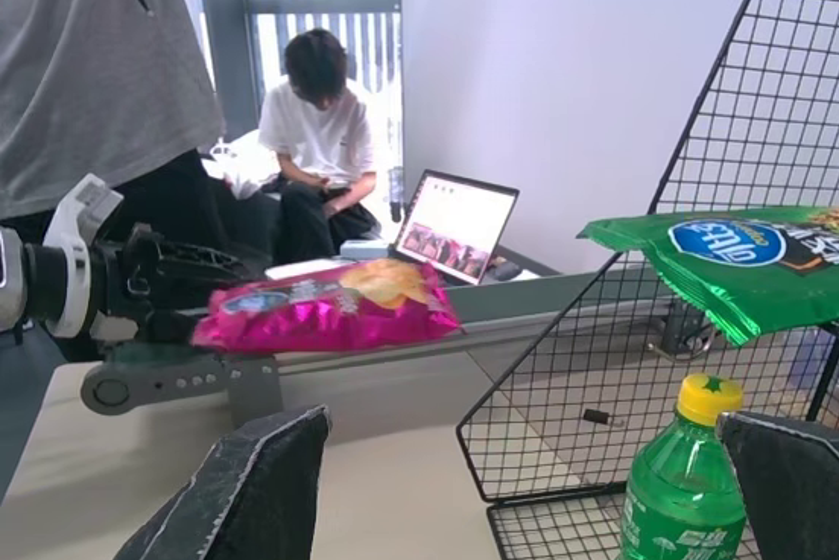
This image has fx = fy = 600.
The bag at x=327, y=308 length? 19.6 centimetres.
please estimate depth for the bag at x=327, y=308 45.9 centimetres.
